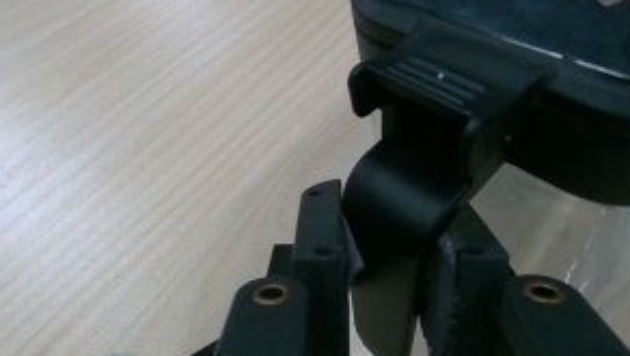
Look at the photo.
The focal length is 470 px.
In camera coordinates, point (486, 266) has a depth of 7 centimetres.
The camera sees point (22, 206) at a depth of 20 centimetres.
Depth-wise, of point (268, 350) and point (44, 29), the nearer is point (268, 350).
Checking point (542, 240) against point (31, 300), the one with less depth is point (542, 240).
